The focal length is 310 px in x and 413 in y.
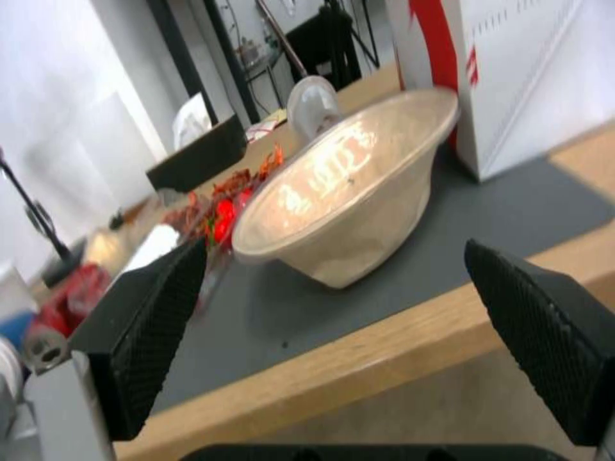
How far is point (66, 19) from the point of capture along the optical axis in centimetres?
72.6

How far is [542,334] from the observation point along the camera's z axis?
8.2 centimetres

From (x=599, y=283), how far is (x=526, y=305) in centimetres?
13.4

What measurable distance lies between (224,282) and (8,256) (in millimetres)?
1056

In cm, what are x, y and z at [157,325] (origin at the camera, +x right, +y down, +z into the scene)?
(-4.0, 1.9, 8.3)

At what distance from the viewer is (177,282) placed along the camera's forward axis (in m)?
0.09

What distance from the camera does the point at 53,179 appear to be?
2.900ft

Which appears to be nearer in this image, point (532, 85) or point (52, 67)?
point (532, 85)

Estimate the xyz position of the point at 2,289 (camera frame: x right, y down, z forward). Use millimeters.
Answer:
(-540, 79, 543)

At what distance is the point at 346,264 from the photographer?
0.794ft

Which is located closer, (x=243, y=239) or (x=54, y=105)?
(x=243, y=239)

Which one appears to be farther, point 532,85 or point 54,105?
point 54,105

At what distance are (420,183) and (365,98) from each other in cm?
43.6

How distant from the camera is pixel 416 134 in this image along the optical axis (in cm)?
28.8

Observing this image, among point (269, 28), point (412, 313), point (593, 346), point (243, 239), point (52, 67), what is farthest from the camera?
point (269, 28)

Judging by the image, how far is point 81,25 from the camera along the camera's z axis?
731mm

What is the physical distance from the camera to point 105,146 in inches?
31.56

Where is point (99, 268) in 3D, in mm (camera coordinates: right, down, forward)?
(-325, 45, 480)

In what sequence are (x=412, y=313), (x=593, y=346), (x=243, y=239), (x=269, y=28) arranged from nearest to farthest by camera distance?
(x=593, y=346)
(x=412, y=313)
(x=243, y=239)
(x=269, y=28)

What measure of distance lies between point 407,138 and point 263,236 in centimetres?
15.5

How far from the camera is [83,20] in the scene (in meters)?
0.73

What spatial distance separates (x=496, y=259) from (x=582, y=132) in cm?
23.7

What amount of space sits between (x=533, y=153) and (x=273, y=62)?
1.93 m
